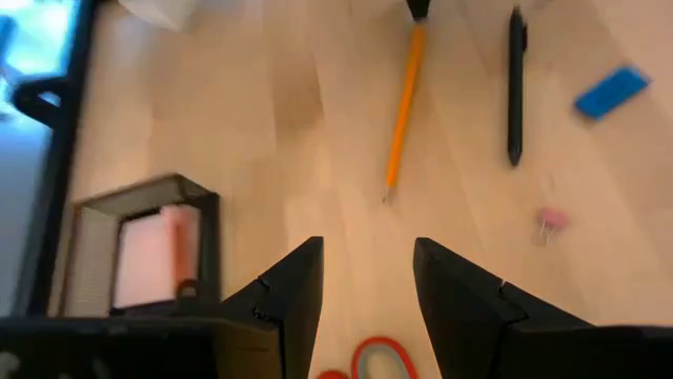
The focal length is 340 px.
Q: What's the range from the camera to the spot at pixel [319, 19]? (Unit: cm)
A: 34.8 cm
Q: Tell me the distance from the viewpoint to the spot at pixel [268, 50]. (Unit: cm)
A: 35.3 cm
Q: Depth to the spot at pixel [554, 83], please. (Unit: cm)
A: 25.8 cm
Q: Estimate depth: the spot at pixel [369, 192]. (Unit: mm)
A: 269 mm
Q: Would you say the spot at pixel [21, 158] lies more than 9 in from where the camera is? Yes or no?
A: yes
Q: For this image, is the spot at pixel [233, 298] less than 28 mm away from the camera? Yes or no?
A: no
